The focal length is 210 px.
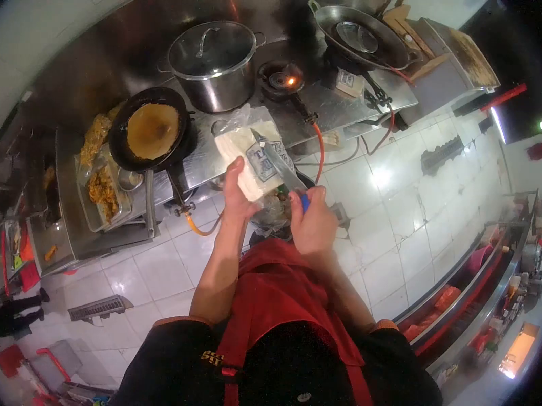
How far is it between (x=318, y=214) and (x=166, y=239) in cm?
134.2

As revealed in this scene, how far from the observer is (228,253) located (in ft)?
1.236

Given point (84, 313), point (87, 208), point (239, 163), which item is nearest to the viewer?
point (239, 163)

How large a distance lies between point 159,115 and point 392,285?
202.2 centimetres

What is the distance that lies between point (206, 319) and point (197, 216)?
3.138ft

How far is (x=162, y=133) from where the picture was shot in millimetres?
633

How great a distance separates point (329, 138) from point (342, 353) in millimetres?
1206

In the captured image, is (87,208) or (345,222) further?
(345,222)

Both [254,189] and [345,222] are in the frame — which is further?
[345,222]

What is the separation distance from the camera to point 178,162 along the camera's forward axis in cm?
73.5

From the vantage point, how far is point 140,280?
4.366 ft

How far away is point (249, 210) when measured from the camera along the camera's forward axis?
1.257 ft

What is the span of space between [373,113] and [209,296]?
1019 mm

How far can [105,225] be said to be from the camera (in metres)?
0.651

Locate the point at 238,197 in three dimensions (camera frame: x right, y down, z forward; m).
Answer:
(-0.055, -0.009, 0.353)

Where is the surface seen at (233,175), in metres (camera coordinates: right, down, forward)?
(-0.060, -0.045, 0.336)

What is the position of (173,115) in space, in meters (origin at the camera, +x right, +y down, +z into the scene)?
(-0.339, -0.314, 0.636)

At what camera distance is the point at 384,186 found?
1566mm

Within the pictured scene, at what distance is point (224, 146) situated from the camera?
12.91 inches

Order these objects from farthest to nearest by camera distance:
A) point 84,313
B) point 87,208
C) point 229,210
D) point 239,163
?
1. point 84,313
2. point 87,208
3. point 229,210
4. point 239,163

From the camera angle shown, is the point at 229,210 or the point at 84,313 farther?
the point at 84,313

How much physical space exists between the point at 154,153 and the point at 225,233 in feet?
1.512

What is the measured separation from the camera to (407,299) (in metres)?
1.521
